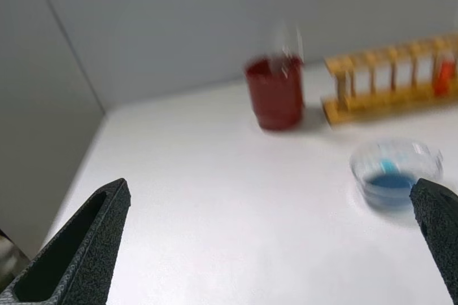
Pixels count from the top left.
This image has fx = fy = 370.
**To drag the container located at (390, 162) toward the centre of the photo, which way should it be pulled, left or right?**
Left.

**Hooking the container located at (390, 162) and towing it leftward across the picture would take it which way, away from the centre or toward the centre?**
Toward the centre.

